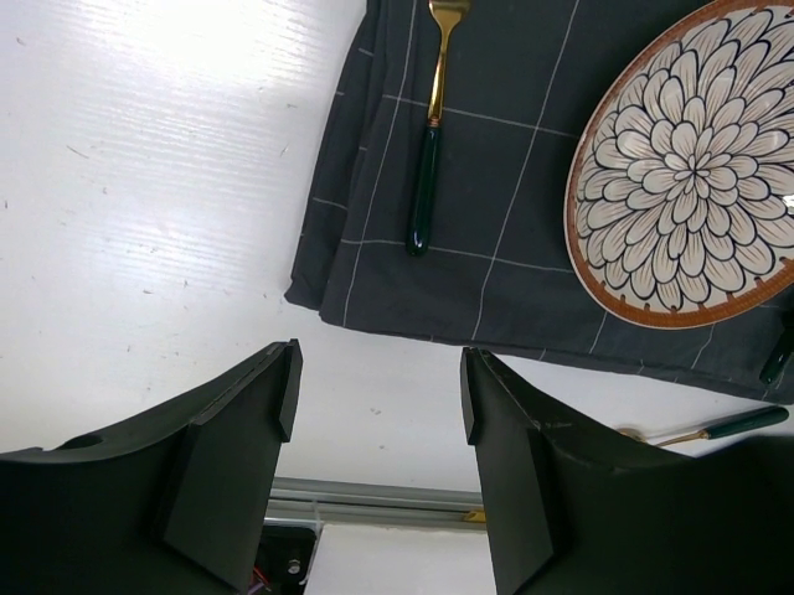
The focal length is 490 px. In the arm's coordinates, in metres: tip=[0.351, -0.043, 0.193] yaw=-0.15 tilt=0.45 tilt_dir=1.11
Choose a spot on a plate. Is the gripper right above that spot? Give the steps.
Plate: pixel (679, 197)
Where the gripper would land: (349, 212)
Gap right in the image ≈ 0.222 m
Gap up in the image ≈ 0.001 m
Image right, in the arm's axes = (cos(yaw), sin(yaw)) = (cos(-0.15), sin(-0.15)) = (0.989, -0.149)
Image up, in the arm's axes = (-sin(yaw), cos(yaw)) = (0.149, 0.989)
Move = gap right * image right + gap up * image up = 0.222 * (0.989, -0.149) + 0.001 * (0.149, 0.989) = (0.220, -0.032) m
Target = tip + move = (0.351, -0.043) + (0.220, -0.032) = (0.571, -0.075) m
Length of the move = sqrt(0.220^2 + (-0.032)^2) = 0.222 m
Lined up (within 0.02 m)? 0.222 >= 0.02, so no
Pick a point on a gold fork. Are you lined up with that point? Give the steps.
Gold fork: pixel (428, 160)
Where the gripper would land: (349, 212)
Gap right in the image ≈ 0.049 m
Gap up in the image ≈ 0.029 m
Image right, in the arm's axes = (cos(yaw), sin(yaw)) = (cos(-0.15), sin(-0.15)) = (0.989, -0.149)
Image up, in the arm's axes = (-sin(yaw), cos(yaw)) = (0.149, 0.989)
Move = gap right * image right + gap up * image up = 0.049 * (0.989, -0.149) + 0.029 * (0.149, 0.989) = (0.053, 0.021) m
Target = tip + move = (0.351, -0.043) + (0.053, 0.021) = (0.404, -0.022) m
Length of the move = sqrt(0.053^2 + 0.021^2) = 0.057 m
Lined up (within 0.02 m)? 0.057 >= 0.02, so no
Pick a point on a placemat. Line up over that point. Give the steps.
Placemat: pixel (494, 285)
Where the gripper would land: (349, 212)
Gap right in the image ≈ 0.101 m
Gap up in the image ≈ -0.060 m
Image right, in the arm's axes = (cos(yaw), sin(yaw)) = (cos(-0.15), sin(-0.15)) = (0.989, -0.149)
Image up, in the arm's axes = (-sin(yaw), cos(yaw)) = (0.149, 0.989)
Move = gap right * image right + gap up * image up = 0.101 * (0.989, -0.149) + (-0.060) * (0.149, 0.989) = (0.091, -0.074) m
Target = tip + move = (0.351, -0.043) + (0.091, -0.074) = (0.442, -0.117) m
Length of the move = sqrt(0.091^2 + (-0.074)^2) = 0.117 m
Lined up already (within 0.02 m)? 0.117 >= 0.02, so no
